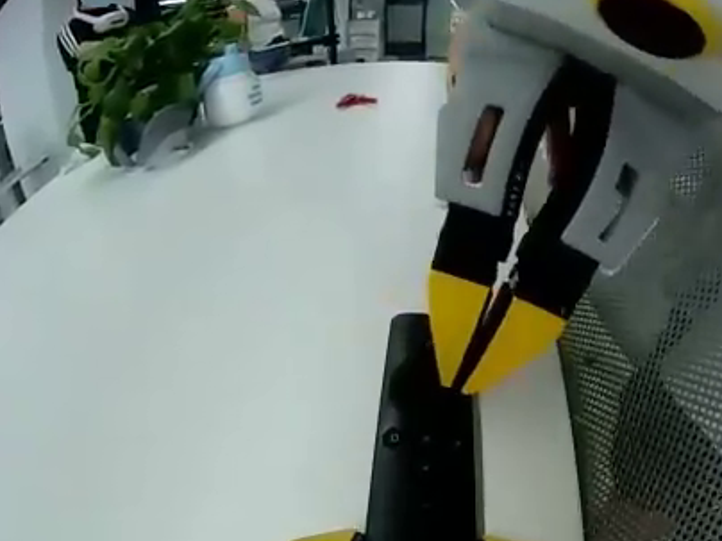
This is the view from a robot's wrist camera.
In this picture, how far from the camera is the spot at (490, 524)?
4.1 inches.

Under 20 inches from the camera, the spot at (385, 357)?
Yep.

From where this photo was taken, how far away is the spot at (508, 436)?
5.2 inches.

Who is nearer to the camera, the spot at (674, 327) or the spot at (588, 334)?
The spot at (674, 327).

